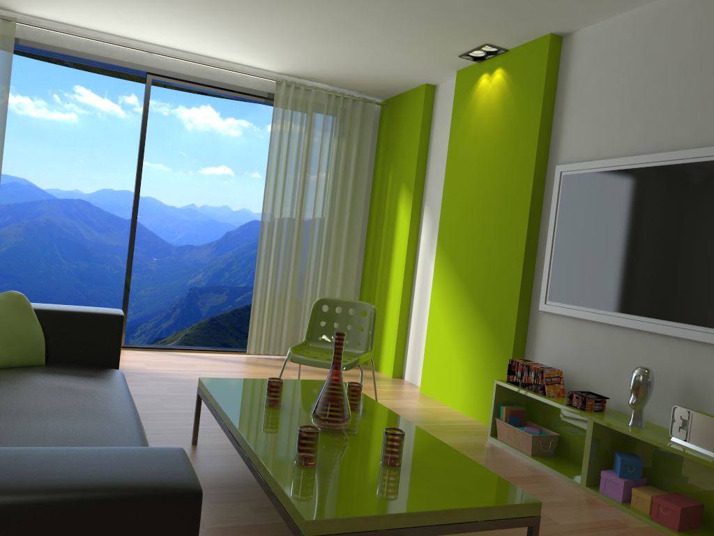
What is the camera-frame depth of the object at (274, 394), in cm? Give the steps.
Edges: (276, 377), (272, 407)
True size across the line of sight ≈ 13.7 cm
Size in the image = √((276 − 272)² + (407 − 377)²) = 30 px
Focal length ≈ 620 px
Distance from the camera = focal length × true size ÷ size in the image = 620 × 13.7 ÷ 30 = 283.1 cm
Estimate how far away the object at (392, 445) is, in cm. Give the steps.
Edges: (395, 427), (390, 467)
True size across the line of sight ≈ 14.1 cm
Size in the image = √((395 − 390)² + (467 − 427)²) = 40 px
Distance from the camera = focal length × true size ÷ size in the image = 620 × 14.1 ÷ 40 = 218.6 cm
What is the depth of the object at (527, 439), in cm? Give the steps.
Edges: (495, 420), (556, 446)
True size across the line of sight ≈ 40.2 cm
Size in the image = √((556 − 495)² + (446 − 420)²) = 66 px
Distance from the camera = focal length × true size ÷ size in the image = 620 × 40.2 ÷ 66 = 377.6 cm
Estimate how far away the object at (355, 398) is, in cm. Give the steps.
Edges: (354, 381), (352, 410)
True size across the line of sight ≈ 13.6 cm
Size in the image = √((354 − 352)² + (410 − 381)²) = 29 px
Distance from the camera = focal length × true size ÷ size in the image = 620 × 13.6 ÷ 29 = 290.8 cm
